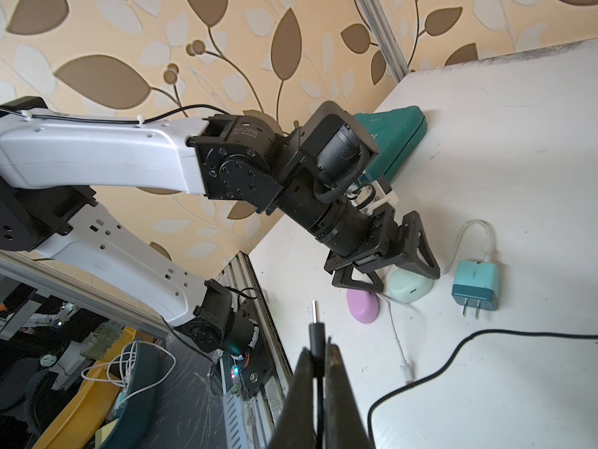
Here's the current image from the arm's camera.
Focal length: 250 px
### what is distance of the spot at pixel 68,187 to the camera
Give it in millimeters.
304

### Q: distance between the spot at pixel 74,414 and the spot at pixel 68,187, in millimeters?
569

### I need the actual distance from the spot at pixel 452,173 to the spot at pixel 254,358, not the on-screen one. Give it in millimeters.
456

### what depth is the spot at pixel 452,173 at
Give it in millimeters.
407

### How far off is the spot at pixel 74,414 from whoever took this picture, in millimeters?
596

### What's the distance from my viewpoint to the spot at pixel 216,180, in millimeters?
255

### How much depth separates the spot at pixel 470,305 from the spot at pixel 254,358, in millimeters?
178

